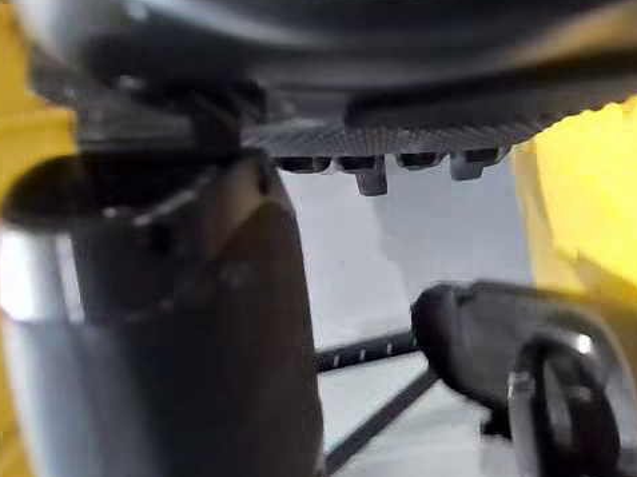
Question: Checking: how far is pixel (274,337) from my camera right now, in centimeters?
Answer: About 7.7 centimeters

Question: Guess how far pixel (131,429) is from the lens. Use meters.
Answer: About 0.062 meters

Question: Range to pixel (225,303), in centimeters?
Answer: About 6.9 centimeters

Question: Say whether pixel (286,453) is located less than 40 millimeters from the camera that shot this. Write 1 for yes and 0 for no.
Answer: 0

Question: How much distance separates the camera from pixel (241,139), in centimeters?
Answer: About 6.8 centimeters

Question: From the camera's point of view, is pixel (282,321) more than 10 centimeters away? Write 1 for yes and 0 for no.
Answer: 0

